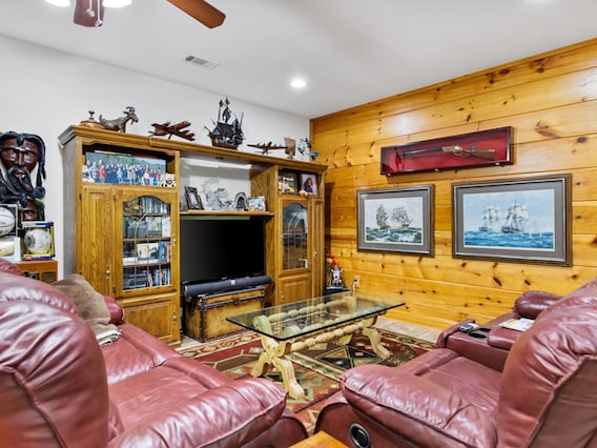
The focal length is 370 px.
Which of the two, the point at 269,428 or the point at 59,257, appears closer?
the point at 269,428

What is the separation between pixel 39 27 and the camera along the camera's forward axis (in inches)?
113

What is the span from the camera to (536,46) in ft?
10.2

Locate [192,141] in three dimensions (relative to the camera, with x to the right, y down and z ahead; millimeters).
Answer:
(-1104, -865, 3954)

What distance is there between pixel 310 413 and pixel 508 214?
2.53 metres

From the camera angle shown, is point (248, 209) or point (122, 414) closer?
point (122, 414)

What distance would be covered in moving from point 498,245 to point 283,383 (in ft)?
7.75

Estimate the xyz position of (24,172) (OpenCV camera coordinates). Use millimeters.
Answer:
(-2204, -411, 3088)

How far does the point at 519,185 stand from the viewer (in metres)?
3.35

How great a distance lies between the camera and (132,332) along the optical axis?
2496mm

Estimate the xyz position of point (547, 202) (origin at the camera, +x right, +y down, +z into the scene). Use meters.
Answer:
(2.17, -0.19, 3.19)

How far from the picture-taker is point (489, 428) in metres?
1.04

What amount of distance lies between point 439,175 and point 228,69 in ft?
7.88

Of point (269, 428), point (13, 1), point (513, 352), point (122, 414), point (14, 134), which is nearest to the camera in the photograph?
point (513, 352)

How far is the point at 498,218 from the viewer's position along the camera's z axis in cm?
348

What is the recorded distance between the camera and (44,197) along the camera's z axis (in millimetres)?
3230

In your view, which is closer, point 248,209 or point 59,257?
point 59,257

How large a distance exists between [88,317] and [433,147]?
3.46 m

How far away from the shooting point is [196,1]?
1774mm

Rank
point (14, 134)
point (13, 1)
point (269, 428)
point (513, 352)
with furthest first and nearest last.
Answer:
point (14, 134), point (13, 1), point (269, 428), point (513, 352)

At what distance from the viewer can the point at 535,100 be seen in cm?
329

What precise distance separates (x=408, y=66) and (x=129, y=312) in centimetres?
338

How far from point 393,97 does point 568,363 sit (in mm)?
4030
